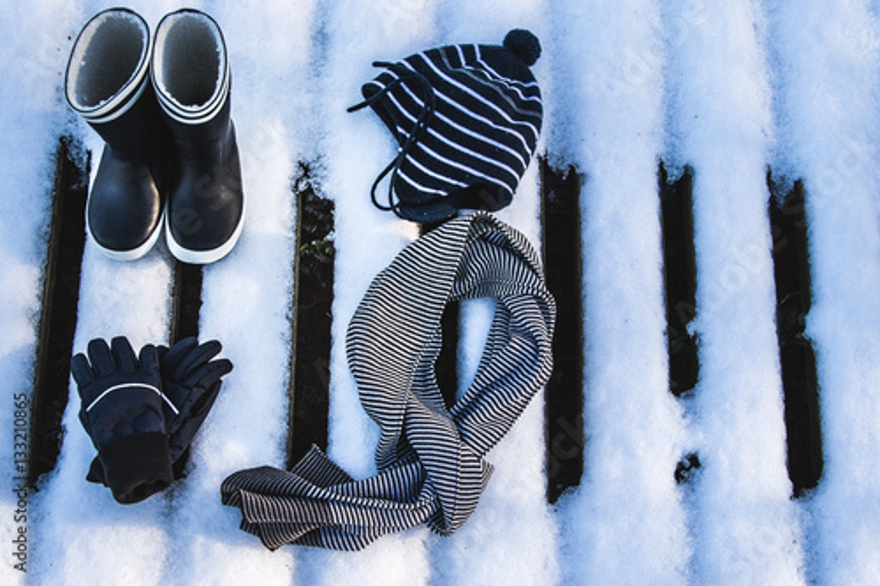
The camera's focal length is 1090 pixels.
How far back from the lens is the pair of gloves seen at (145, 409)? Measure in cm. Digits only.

109.7

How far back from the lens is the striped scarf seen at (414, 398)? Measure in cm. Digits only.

117.4

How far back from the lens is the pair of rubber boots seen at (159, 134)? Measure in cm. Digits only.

111.2

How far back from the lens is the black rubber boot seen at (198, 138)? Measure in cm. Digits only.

106.0

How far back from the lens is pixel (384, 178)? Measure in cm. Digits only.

122.6

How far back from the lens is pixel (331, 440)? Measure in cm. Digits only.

117.6

